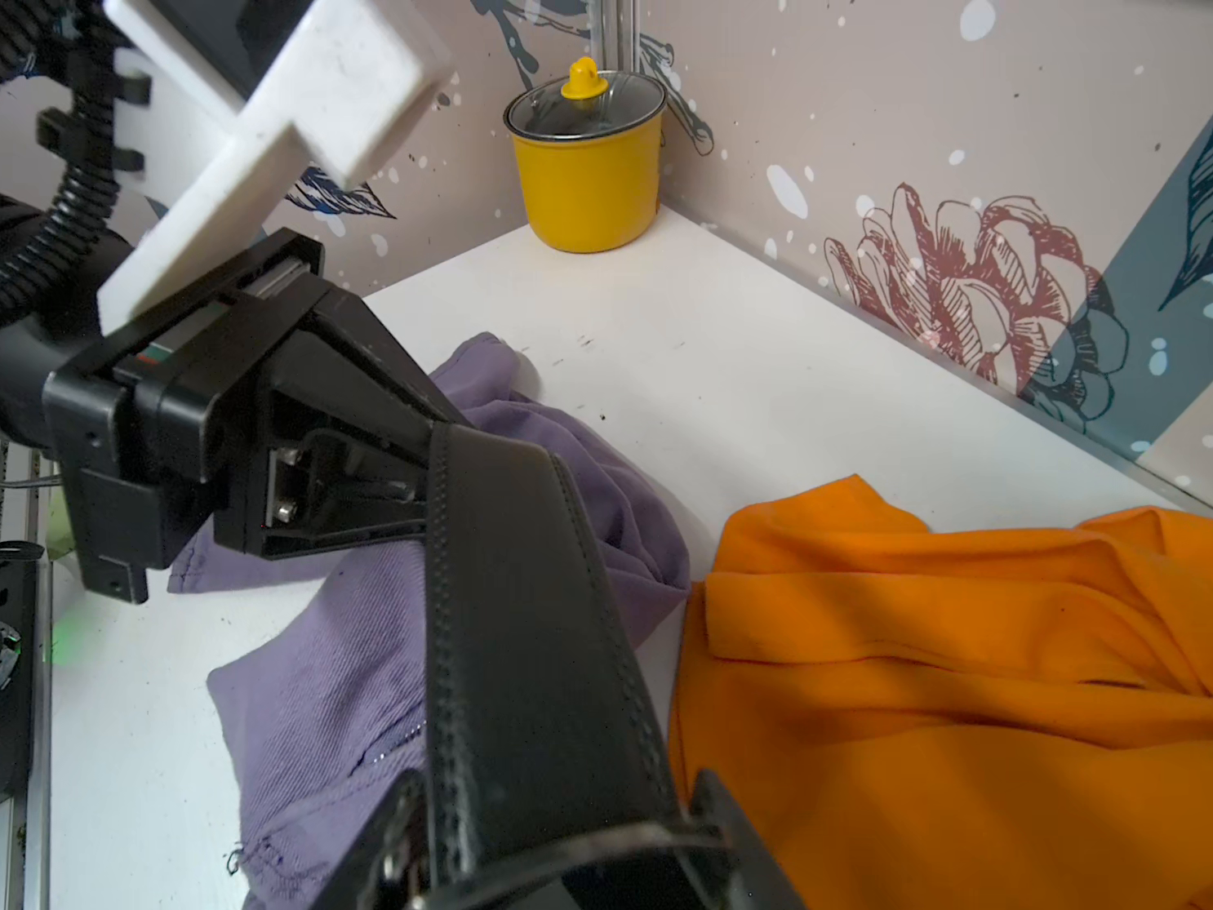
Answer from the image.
1. What does the yellow pot at <580, 124> measure across?
1: 1.9 centimeters 2: 3.7 centimeters 3: 7.4 centimeters 4: 14.9 centimeters
4
2. Is the soft purple garment at <319, 702> nearer the camera than the orange garment at <1021, 732>, or is it the reverse?
1: the orange garment 2: the soft purple garment
2
